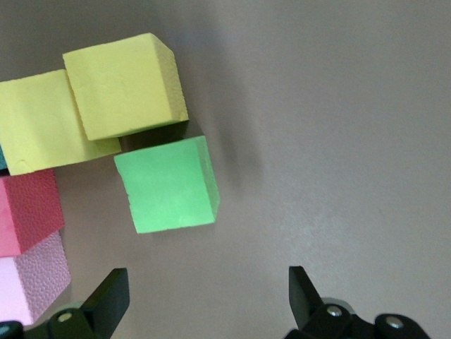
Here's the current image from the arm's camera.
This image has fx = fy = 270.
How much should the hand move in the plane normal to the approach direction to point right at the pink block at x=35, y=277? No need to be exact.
left: 147 mm / down: 35 mm

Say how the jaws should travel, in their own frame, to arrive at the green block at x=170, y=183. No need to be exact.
left: 29 mm / up: 47 mm / forward: 36 mm

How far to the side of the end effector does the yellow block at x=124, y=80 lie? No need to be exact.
left: 58 mm

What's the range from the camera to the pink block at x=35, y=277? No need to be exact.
about 224 mm

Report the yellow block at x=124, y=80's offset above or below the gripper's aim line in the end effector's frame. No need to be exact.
up: 117 mm

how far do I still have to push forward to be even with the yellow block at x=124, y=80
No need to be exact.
about 33 mm

